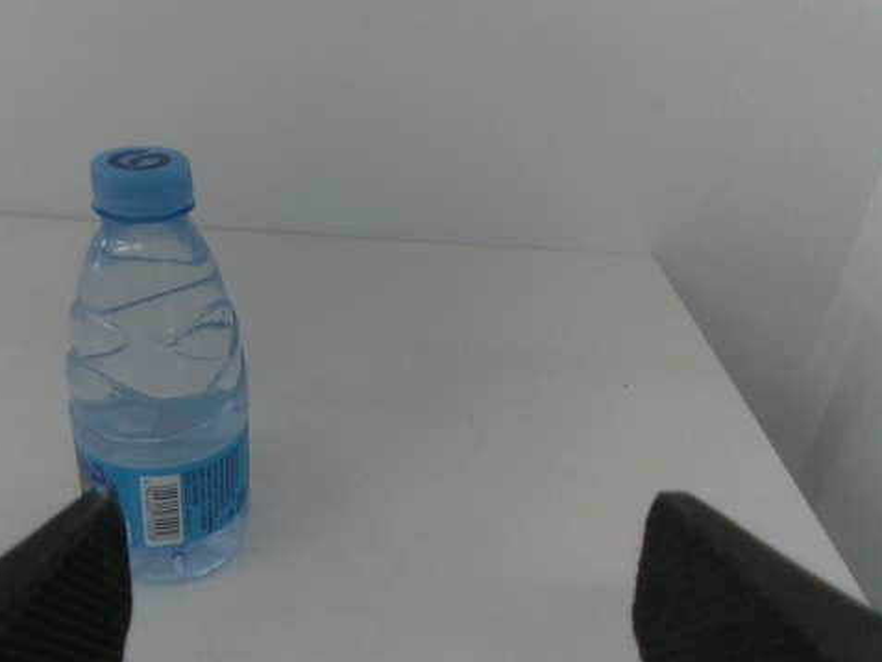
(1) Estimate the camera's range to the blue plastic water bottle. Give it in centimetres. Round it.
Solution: 29 cm
